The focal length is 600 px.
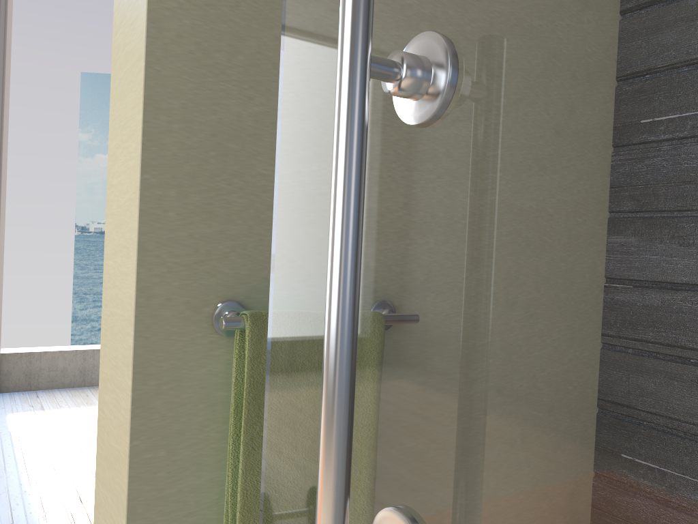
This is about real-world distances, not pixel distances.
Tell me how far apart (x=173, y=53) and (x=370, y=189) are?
18.7 inches

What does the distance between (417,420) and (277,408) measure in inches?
6.4

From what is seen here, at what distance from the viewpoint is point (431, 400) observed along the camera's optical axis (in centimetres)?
29

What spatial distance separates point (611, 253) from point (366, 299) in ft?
0.51

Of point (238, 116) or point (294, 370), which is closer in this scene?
point (294, 370)

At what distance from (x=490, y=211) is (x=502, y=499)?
0.40 ft

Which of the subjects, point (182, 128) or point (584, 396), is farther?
point (182, 128)

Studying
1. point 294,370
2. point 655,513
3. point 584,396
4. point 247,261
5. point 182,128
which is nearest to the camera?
point 655,513

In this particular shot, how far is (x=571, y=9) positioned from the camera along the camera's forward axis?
0.23 m

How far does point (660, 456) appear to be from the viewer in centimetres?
20

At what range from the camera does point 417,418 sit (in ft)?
0.99

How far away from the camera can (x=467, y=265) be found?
275 mm

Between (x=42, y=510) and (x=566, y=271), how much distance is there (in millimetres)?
2590

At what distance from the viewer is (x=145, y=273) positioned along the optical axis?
71 centimetres

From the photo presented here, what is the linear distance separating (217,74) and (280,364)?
0.45 m

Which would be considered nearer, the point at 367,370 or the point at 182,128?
the point at 367,370

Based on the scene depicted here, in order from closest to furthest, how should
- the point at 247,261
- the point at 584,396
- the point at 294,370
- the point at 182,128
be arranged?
1. the point at 584,396
2. the point at 294,370
3. the point at 182,128
4. the point at 247,261

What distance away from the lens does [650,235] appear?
7.9 inches

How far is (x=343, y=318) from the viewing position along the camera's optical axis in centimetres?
27

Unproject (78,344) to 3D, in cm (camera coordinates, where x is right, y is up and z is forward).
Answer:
(-1463, -445, 3273)

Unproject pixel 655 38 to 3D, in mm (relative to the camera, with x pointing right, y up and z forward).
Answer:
(102, 74, 202)

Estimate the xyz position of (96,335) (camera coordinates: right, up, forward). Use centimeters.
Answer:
(-1368, -397, 3275)

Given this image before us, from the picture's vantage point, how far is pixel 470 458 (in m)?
0.27
